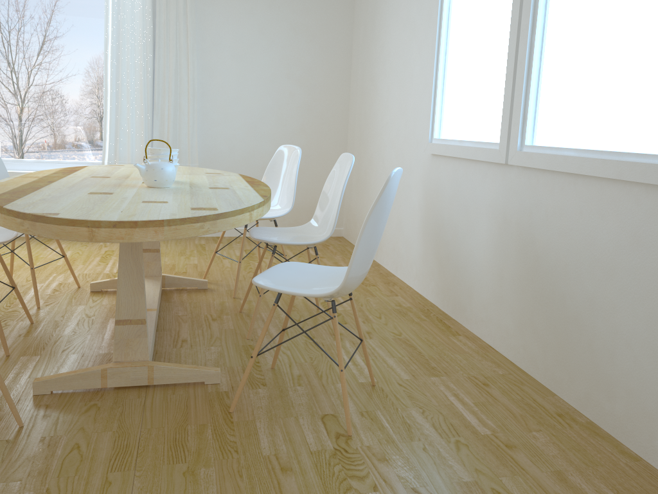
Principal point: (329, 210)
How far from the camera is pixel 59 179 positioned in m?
2.63

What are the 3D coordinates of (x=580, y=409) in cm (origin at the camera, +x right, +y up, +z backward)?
(96, -76, -217)

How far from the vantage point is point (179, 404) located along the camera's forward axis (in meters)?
2.08

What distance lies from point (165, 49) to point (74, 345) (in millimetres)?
2928

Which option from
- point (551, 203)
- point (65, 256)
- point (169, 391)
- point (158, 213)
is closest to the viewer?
point (158, 213)

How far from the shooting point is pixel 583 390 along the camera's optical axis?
2.15 m

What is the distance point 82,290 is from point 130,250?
1.47 m

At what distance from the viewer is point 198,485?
5.32 ft

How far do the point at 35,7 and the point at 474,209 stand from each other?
3897 mm

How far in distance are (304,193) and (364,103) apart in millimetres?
1023

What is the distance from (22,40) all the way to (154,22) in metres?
1.06

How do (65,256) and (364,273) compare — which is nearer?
(364,273)

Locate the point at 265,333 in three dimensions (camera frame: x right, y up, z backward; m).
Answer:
(-0.23, -0.44, -2.03)

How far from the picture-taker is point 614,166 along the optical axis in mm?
1945

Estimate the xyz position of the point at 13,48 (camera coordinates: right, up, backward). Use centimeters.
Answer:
(-256, 132, -461)

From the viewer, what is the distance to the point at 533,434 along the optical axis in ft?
6.53

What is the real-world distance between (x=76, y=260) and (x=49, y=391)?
2135 mm

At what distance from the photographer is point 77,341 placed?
8.55 ft

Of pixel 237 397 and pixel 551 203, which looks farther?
pixel 551 203

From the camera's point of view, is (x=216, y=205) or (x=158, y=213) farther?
(x=216, y=205)

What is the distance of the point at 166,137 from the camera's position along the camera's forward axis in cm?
483

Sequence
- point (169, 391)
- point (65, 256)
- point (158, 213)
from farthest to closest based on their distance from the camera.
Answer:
point (65, 256), point (169, 391), point (158, 213)

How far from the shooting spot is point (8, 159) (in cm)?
471
